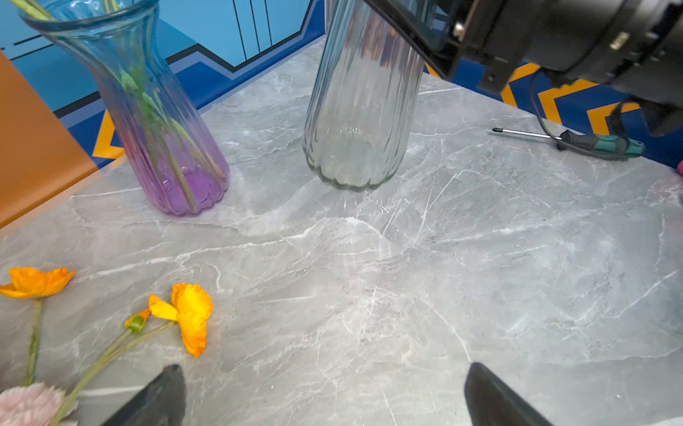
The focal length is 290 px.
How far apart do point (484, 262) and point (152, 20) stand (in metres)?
0.406

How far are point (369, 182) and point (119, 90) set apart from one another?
11.26 inches

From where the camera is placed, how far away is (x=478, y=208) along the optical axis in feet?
1.314

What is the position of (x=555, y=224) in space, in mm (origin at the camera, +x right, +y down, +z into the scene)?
(278, 15, 391)

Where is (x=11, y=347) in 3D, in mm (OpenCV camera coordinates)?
(-334, 128, 272)

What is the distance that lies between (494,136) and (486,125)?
0.086 feet

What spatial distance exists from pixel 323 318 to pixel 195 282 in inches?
6.01

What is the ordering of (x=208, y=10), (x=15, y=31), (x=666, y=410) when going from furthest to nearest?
(x=208, y=10), (x=15, y=31), (x=666, y=410)

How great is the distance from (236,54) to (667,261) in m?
0.712

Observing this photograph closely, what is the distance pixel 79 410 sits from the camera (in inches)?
9.71

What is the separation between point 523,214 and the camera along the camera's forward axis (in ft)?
1.305

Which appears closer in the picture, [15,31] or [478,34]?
[478,34]

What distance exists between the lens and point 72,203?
0.375 meters

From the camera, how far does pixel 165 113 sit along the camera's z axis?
0.952 feet

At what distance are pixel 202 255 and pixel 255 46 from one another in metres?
0.434

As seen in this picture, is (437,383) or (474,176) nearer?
(437,383)

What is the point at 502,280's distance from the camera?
34.2cm

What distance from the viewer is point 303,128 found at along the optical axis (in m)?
0.482

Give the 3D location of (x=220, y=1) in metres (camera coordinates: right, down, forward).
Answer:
(-0.206, -0.336, 0.482)

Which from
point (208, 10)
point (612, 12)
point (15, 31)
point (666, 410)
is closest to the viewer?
point (612, 12)

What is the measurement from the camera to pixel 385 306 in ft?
1.040

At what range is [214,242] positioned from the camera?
0.351 metres

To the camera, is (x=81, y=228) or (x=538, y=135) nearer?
(x=81, y=228)
